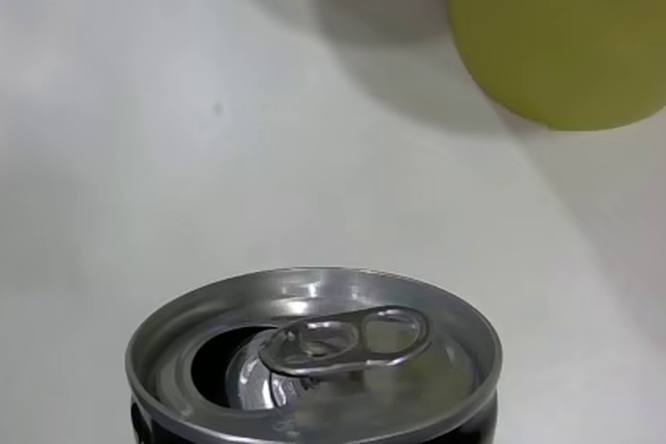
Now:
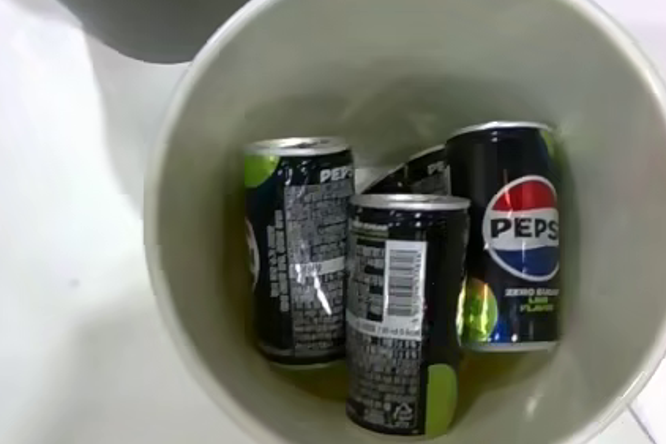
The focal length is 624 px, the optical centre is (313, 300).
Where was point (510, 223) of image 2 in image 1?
out of view
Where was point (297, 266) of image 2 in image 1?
out of view
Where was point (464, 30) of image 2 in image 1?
out of view
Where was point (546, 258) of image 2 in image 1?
out of view
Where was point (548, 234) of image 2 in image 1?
out of view
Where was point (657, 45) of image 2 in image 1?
out of view
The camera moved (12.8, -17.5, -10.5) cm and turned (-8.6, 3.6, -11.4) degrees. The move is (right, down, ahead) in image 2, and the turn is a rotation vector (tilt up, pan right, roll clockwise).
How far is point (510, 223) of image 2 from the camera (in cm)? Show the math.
Same point in image 1: out of view, so can't triangulate
Estimated depth ≈ 27.8 cm
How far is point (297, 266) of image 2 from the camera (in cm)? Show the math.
Same point in image 1: out of view, so can't triangulate
Estimated depth ≈ 28.0 cm
